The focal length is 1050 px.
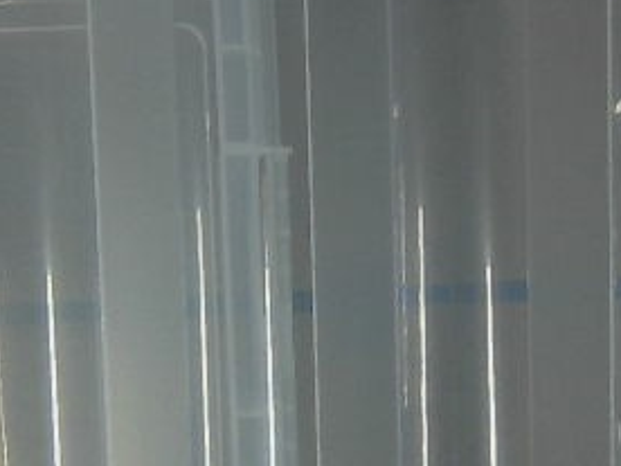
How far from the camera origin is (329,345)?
0.479 metres

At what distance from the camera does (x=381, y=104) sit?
0.472m

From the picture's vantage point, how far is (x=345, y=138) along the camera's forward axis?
0.474m

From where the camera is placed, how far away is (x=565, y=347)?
0.473 meters

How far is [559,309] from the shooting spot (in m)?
0.472

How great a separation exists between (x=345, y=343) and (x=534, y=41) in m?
0.161

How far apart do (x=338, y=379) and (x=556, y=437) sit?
0.104 m

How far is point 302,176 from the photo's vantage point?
47.6 cm

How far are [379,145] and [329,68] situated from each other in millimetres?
41

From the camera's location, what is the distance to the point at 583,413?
473 millimetres

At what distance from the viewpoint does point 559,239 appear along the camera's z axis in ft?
1.542

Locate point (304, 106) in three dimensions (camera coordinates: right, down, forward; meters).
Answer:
(-0.002, -0.057, 0.474)

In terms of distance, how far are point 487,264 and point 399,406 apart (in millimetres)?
77

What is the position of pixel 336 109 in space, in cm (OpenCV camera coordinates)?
(1.2, -5.6, 47.3)

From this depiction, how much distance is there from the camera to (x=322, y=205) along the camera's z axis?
1.562ft

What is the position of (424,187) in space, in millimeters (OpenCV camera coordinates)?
(52, -20, 473)
